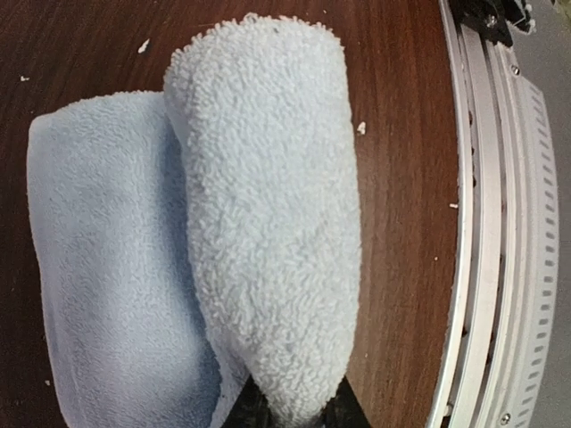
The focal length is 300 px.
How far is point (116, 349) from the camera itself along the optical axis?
85mm

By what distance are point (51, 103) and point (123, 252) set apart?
9.0 cm

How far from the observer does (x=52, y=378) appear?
92 mm

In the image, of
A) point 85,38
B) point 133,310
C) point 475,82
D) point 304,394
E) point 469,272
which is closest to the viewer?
point 304,394

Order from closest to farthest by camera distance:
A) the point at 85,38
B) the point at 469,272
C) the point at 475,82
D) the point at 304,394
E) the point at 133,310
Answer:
the point at 304,394 → the point at 133,310 → the point at 85,38 → the point at 469,272 → the point at 475,82

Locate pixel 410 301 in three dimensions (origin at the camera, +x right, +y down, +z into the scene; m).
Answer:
(0.059, 0.039, 0.140)

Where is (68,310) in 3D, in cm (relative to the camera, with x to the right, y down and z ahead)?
(-8.3, 3.2, 8.6)

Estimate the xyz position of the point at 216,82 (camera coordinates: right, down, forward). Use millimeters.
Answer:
(-20, -38, 72)

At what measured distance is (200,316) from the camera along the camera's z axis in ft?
0.302

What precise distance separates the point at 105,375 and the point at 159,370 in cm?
2.2

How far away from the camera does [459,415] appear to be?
0.143 m

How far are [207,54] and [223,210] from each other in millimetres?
44

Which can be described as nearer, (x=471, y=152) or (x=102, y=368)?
(x=102, y=368)

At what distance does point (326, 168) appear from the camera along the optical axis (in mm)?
73

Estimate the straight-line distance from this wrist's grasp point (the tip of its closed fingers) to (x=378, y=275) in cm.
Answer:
6.4

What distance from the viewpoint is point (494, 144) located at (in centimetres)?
16.9

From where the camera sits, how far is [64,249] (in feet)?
0.288

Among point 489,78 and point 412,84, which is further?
point 489,78

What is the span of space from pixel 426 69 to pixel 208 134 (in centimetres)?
15.7

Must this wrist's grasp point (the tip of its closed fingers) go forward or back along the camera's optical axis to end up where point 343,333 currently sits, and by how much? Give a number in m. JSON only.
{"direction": "back", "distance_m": 0.021}

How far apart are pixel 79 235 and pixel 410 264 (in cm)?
14.5

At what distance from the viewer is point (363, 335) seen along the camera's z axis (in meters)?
0.131

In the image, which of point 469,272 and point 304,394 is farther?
point 469,272

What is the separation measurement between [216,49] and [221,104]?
0.018 m

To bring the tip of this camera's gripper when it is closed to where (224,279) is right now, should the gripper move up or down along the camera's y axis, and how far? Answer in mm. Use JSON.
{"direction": "up", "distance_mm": 39}

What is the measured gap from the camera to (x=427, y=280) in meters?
0.144

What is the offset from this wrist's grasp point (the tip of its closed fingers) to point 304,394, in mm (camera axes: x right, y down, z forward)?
(2, -10, -26)
